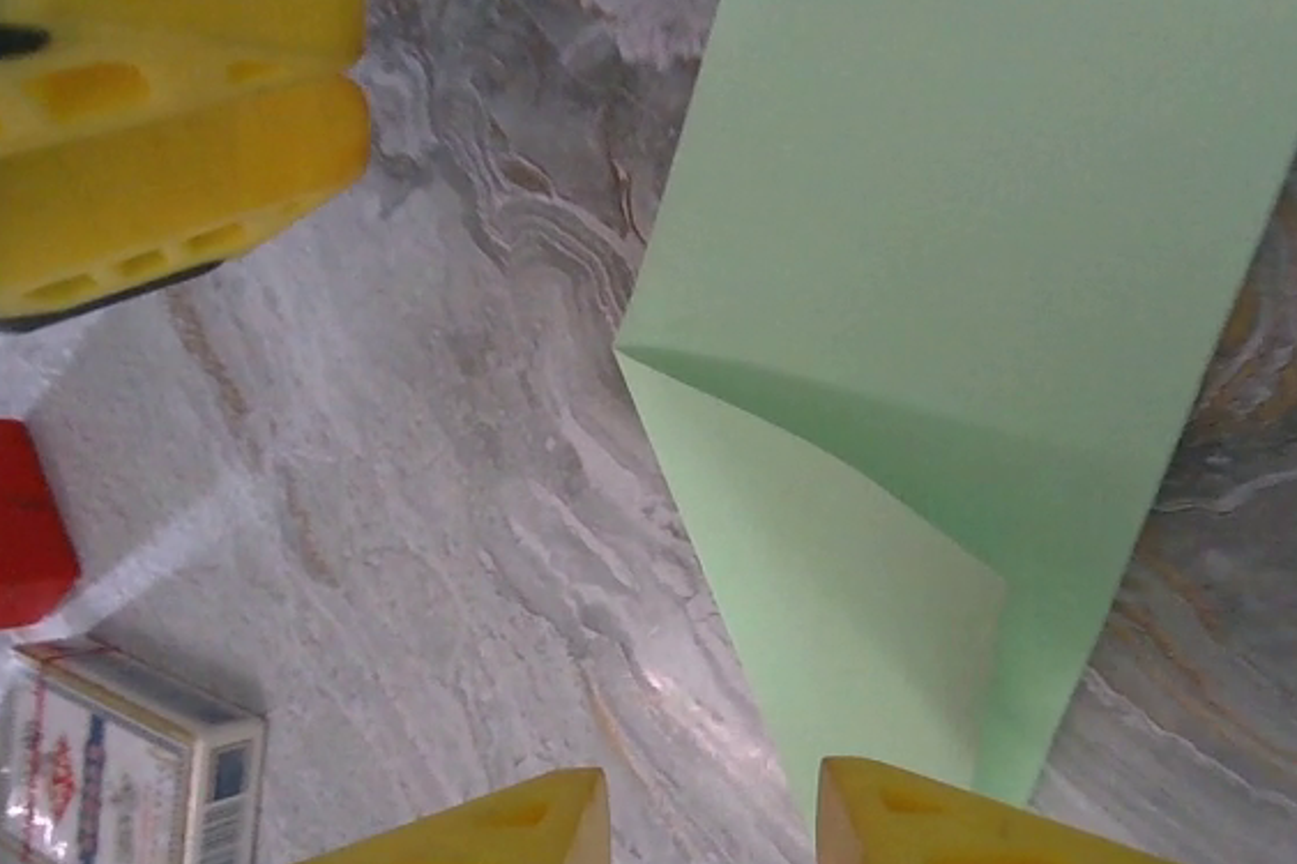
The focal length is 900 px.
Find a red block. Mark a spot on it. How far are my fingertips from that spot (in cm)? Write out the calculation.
Where the fingertips would meet: pixel (715, 807), depth ≈ 9.3 cm
Red block: pixel (12, 524), depth ≈ 26.3 cm
Ahead = object depth - fingertip depth = 26.3 - 9.3 = 17.0 cm
Right of the fingertips ≈ -20.6 cm
Down from the fingertips ≈ -1.8 cm
Total distance = √(ahead² + right² + down²) = √(17.0² + (-20.6)² + (-1.8)²) = 26.8 cm
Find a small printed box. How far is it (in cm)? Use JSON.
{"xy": [127, 789], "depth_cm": 22.8}
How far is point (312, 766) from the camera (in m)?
0.223
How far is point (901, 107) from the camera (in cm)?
15.3
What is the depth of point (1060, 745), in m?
0.141
